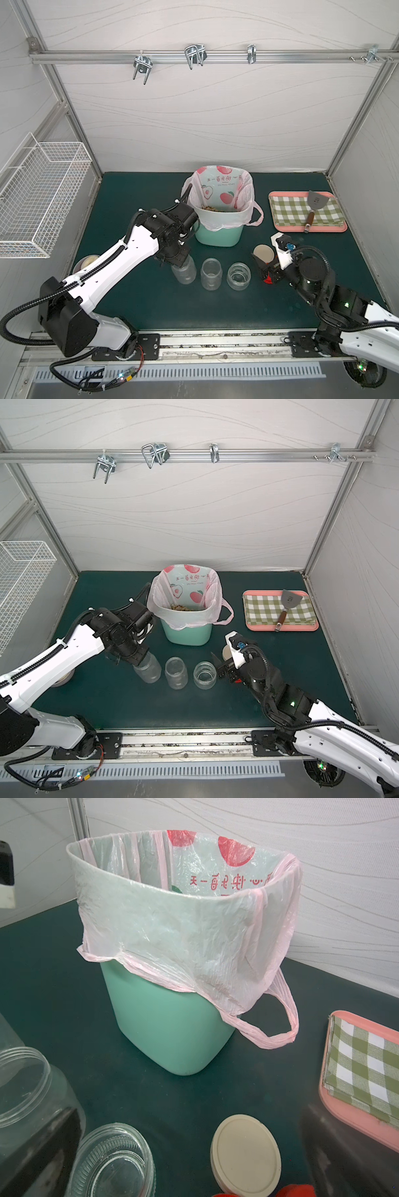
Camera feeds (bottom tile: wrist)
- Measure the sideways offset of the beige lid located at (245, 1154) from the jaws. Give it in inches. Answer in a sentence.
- Measured sideways from the fingers, the position of the beige lid located at (245, 1154) is 2.7 in to the right.
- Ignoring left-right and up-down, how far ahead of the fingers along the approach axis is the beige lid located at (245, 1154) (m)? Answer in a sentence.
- The beige lid located at (245, 1154) lies ahead of the gripper tips, along the gripper axis, by 0.096 m.
